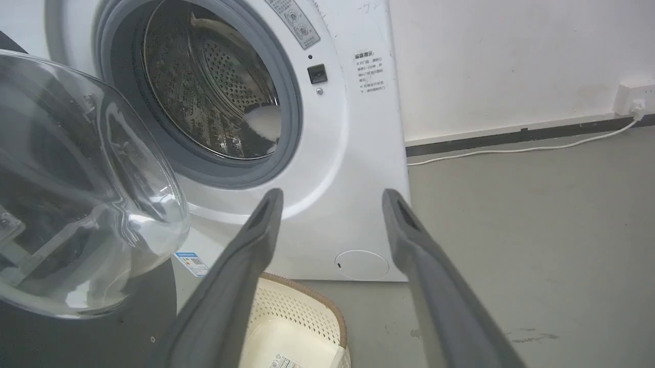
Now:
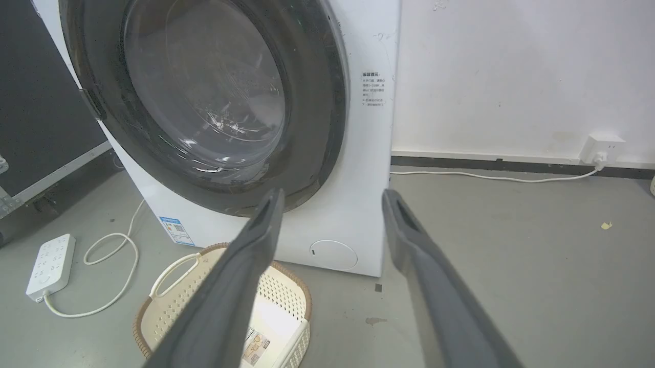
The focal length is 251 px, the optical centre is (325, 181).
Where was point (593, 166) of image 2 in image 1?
[632, 117]
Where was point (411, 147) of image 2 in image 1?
[424, 134]
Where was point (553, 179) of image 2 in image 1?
[589, 140]
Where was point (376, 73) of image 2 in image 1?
[370, 52]
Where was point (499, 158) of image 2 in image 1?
[524, 128]
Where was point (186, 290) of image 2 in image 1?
hidden
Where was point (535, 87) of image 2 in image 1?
[549, 43]
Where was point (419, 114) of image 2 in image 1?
[427, 98]
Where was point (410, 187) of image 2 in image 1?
[433, 177]
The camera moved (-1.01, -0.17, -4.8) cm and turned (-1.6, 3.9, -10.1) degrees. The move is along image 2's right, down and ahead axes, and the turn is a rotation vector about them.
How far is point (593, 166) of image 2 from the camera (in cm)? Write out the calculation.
Same point in image 1: (632, 117)
Lens distortion: too large to triangulate
Estimated depth ≈ 81.2 cm
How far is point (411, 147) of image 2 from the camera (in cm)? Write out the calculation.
Same point in image 1: (424, 134)
Lens distortion: small
Corrected for the turn = (424, 134) rotated by (1.6, -3.9, 10.1) degrees = (412, 144)
Disparity in y = 144 − 147 = -3 px, too small to triangulate
Estimated depth ≈ 95.1 cm
